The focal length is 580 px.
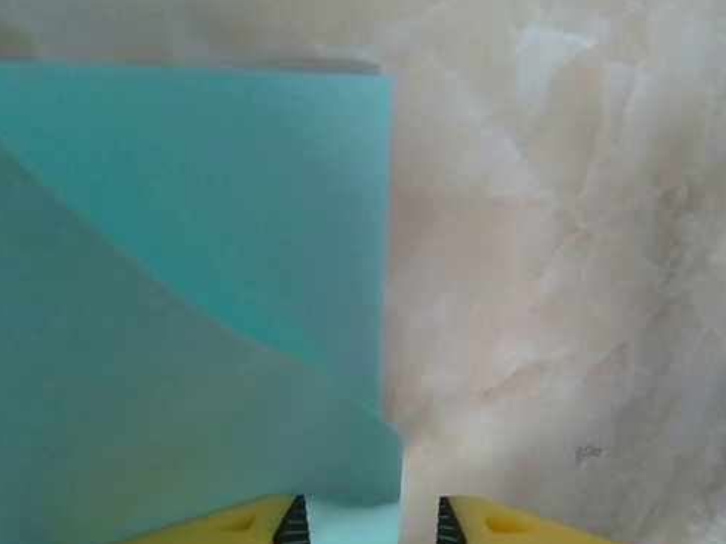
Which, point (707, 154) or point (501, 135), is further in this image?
point (707, 154)

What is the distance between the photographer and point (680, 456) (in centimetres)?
20.5

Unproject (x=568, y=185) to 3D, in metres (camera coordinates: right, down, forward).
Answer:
(0.040, -0.017, 0.115)

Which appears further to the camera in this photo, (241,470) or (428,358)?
(428,358)

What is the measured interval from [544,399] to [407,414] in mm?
45

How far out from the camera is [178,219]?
67mm

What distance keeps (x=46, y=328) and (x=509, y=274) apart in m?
0.08

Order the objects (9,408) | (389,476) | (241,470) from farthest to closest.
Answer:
(389,476) > (241,470) > (9,408)

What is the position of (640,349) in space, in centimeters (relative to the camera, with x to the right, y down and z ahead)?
(7.6, 2.1, 15.8)

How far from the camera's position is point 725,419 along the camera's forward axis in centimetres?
22.7

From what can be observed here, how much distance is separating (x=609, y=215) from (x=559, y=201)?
0.067 ft

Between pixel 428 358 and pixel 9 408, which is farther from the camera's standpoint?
pixel 428 358

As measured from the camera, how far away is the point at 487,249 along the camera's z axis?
4.12 inches

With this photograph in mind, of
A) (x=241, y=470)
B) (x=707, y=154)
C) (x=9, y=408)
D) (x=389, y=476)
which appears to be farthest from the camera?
(x=707, y=154)

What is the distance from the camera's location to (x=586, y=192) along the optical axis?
0.12 m

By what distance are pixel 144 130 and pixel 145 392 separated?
0.03 m

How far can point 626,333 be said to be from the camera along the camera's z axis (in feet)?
0.49

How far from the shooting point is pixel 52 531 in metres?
0.07

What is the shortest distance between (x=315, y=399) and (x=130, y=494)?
0.093ft

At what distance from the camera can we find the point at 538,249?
115 millimetres

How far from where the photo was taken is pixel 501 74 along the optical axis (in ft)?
0.31

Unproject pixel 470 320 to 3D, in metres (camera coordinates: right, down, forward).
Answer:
(0.020, 0.009, 0.107)

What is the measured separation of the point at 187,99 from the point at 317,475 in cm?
5.9
